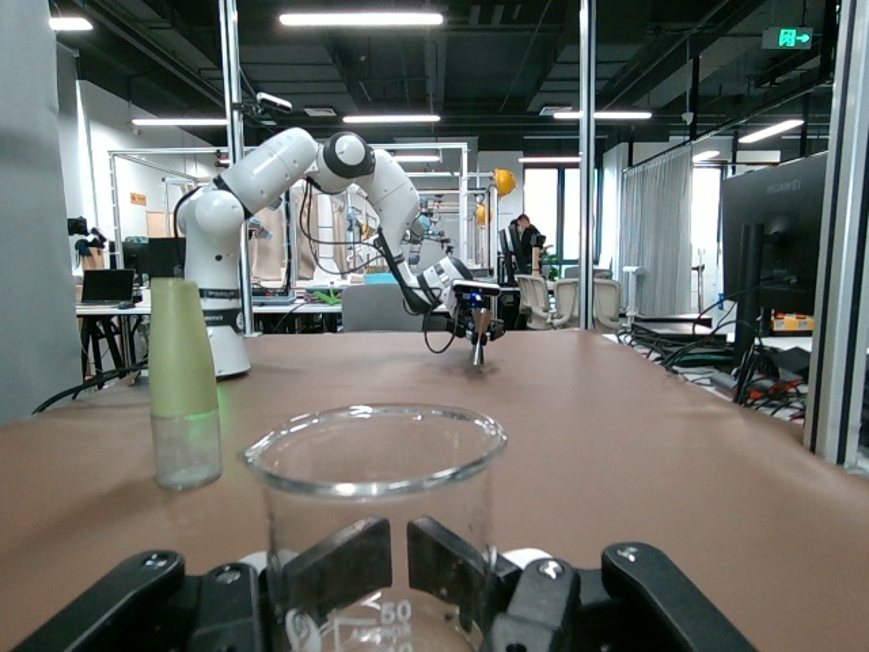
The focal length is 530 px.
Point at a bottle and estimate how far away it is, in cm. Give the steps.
Position in the image: (182, 389)
Endpoints: (174, 278), (191, 488)
Span in pixels = √((191 − 174)² + (488 − 278)²) = 211 px
Real span ≈ 23.6 cm
Depth = focal length × real span ÷ span in pixels = 530 × 23.6 ÷ 211 = 59.3 cm
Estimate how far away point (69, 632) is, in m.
0.083
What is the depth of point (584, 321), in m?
1.779
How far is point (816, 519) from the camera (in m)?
0.504
